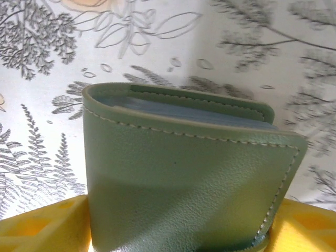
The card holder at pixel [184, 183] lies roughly 3.8 centimeters from the fingertips.
